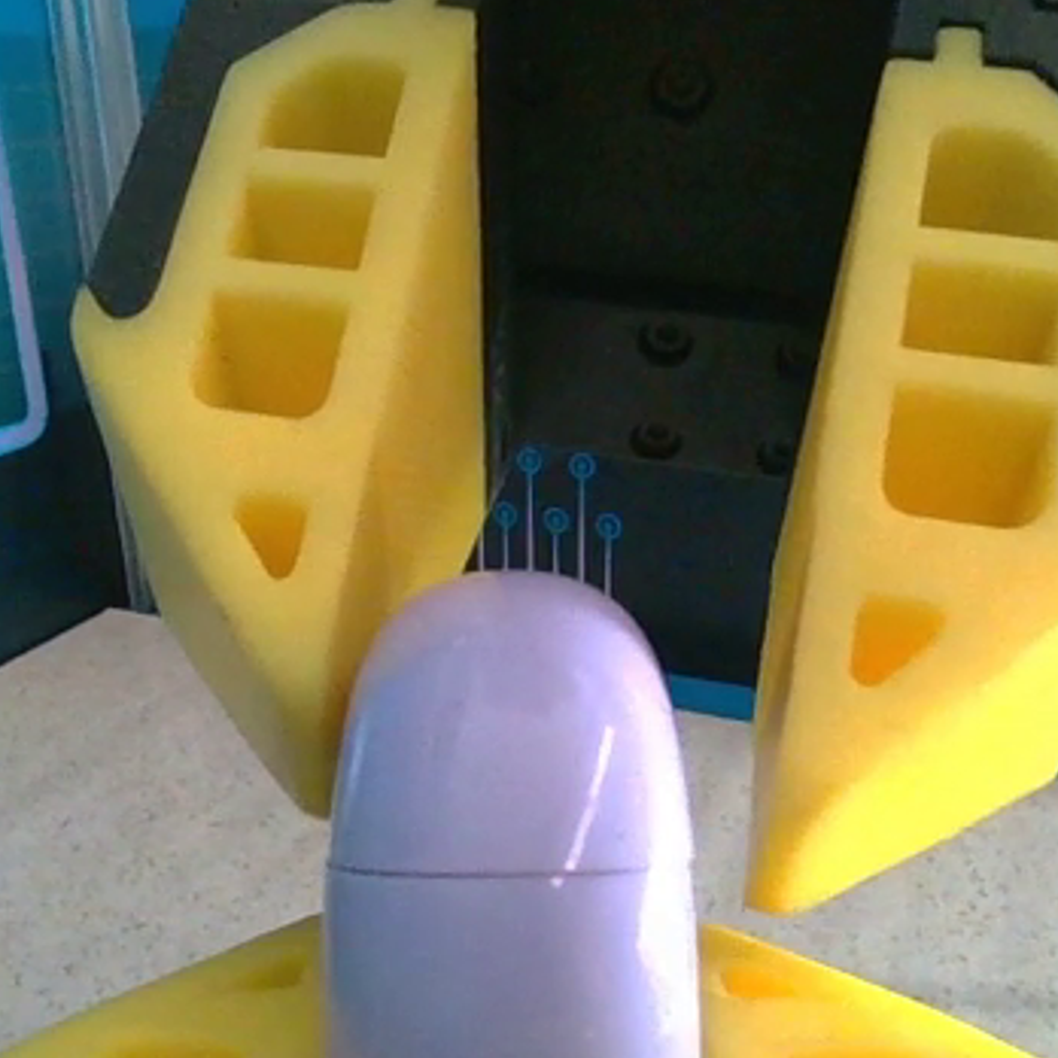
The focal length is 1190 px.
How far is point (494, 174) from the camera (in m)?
0.117
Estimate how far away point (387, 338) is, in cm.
8.6
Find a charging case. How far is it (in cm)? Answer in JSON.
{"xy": [509, 925], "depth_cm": 5.4}
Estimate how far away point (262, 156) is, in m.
0.094
